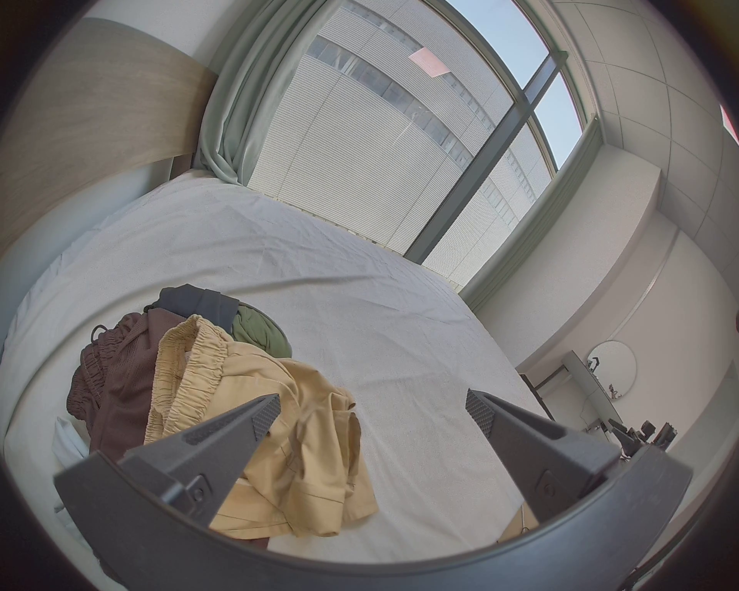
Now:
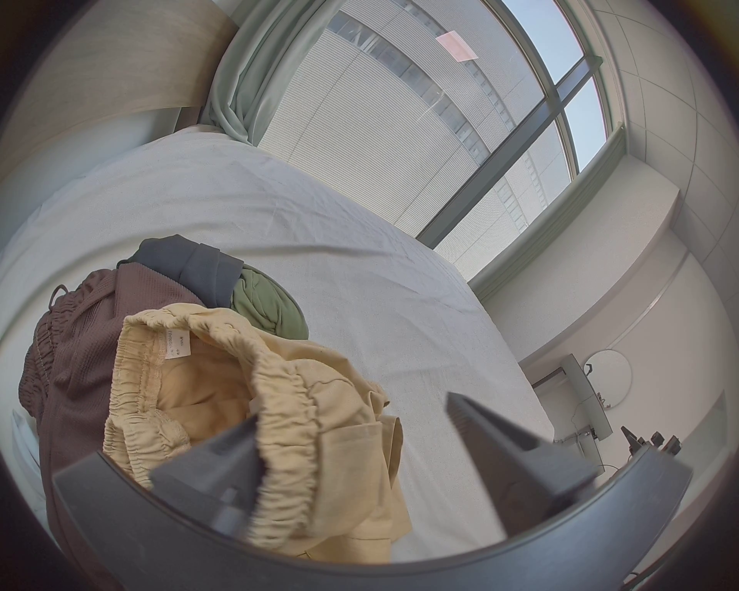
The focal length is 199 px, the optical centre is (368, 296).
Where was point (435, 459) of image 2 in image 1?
[407, 455]
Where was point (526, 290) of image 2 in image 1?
[518, 293]
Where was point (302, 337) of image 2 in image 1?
[284, 356]
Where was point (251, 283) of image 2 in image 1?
[245, 317]
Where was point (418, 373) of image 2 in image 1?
[393, 381]
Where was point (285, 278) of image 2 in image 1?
[273, 310]
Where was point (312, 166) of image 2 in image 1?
[299, 199]
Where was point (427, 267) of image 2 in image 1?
[411, 283]
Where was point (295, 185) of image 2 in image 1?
[283, 221]
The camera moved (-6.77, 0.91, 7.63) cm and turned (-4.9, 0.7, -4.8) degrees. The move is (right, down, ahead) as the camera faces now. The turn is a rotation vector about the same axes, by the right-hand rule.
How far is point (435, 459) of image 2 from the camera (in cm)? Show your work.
Same point in image 1: (407, 455)
Lens distortion: too large to triangulate
Depth ≈ 27.1 cm
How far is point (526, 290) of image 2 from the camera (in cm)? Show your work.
Same point in image 1: (518, 293)
Lens distortion: too large to triangulate
Depth ≈ 171.2 cm
